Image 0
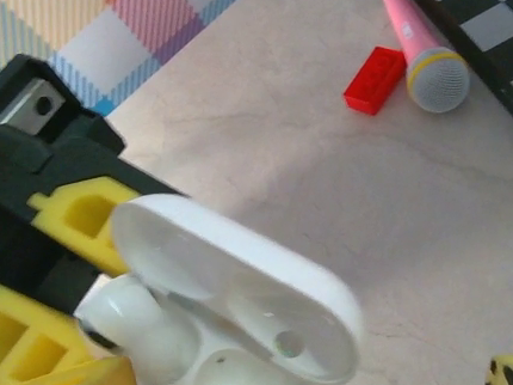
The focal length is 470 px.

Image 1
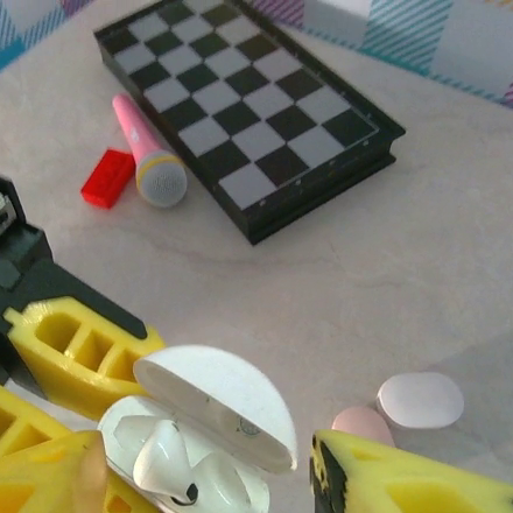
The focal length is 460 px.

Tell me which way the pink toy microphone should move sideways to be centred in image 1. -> Right.
